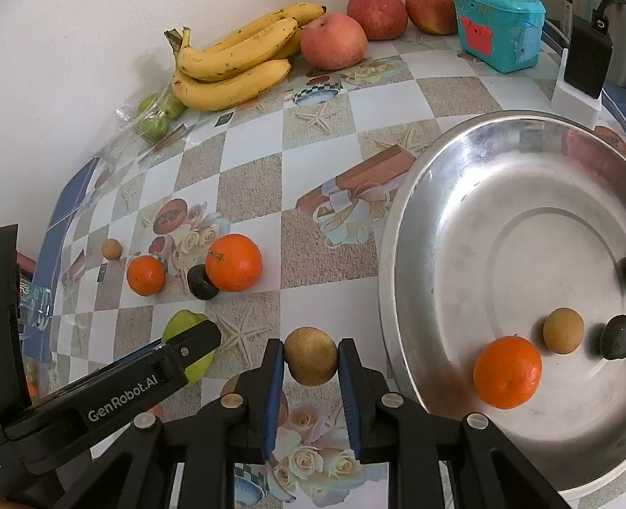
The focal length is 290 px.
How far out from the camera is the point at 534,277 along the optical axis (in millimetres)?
133

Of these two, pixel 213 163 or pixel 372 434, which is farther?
pixel 213 163

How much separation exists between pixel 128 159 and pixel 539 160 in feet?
1.729

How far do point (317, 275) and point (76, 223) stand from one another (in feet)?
1.528

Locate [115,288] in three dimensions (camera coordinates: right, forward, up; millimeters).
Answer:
(-224, 266, -35)

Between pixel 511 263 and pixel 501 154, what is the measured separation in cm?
7.5

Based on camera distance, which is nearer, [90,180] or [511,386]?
[511,386]

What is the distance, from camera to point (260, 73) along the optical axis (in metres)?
0.270

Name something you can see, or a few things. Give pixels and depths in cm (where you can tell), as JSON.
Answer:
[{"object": "black charger", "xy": [587, 62]}, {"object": "small brown round fruit", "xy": [311, 357], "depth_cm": 10.6}, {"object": "steel bowl", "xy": [402, 243], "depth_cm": 14.2}]

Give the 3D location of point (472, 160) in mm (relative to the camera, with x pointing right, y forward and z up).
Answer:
(103, 157, 62)

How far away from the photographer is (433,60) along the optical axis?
228 millimetres

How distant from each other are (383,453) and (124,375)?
0.302ft

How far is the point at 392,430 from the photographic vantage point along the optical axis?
0.221 ft

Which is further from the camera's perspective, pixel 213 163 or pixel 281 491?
pixel 213 163

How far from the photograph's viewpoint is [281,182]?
225mm

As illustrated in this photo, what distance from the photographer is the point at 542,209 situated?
0.143 metres

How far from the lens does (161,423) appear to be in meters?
0.064

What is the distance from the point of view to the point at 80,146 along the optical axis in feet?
1.539
